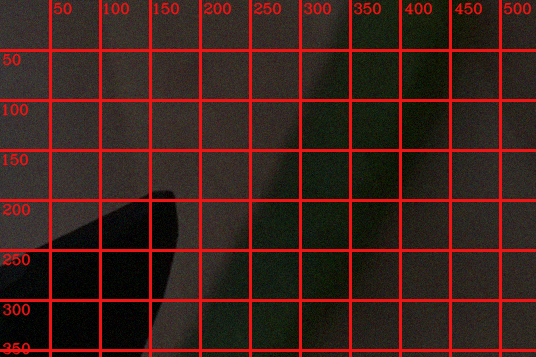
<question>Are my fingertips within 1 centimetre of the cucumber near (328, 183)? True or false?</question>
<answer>False.</answer>
